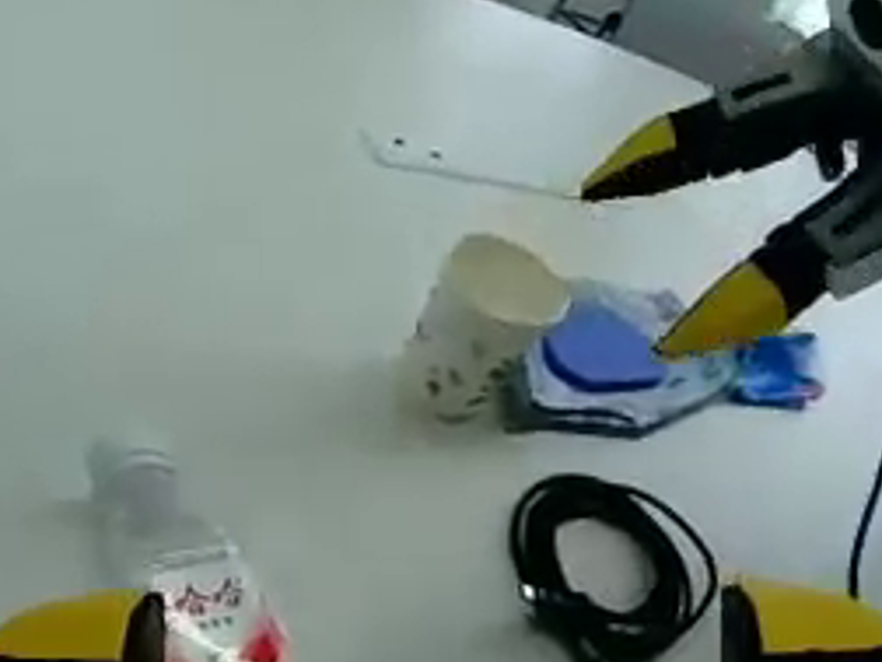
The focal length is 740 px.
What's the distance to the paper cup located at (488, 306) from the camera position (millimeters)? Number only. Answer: 360
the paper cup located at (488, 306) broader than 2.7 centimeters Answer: Yes
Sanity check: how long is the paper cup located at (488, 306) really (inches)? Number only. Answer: 3.9
